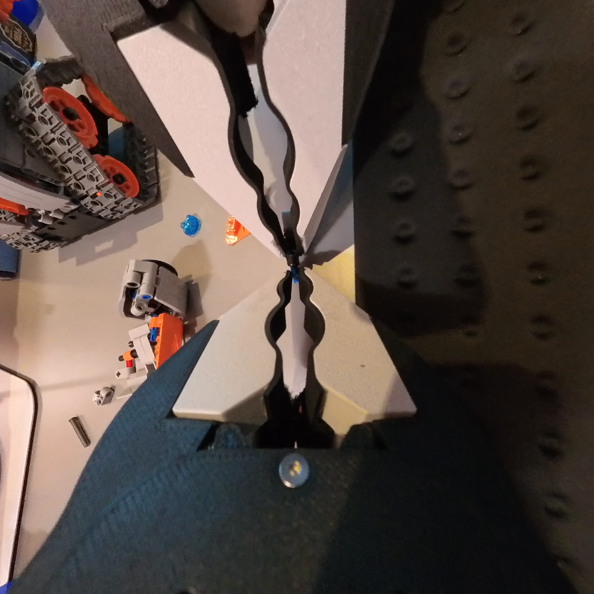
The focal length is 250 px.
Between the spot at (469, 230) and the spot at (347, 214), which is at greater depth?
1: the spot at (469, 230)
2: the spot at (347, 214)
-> 2
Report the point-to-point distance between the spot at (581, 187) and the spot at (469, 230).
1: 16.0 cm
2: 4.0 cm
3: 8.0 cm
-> 2
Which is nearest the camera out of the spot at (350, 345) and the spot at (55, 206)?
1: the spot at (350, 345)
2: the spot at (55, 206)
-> 1
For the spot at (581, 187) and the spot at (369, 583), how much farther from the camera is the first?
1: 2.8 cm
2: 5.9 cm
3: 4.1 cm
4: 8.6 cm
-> 2
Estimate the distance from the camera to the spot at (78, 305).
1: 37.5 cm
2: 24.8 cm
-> 2
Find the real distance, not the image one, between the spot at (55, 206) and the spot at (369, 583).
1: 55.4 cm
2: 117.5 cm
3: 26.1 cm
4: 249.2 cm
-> 3
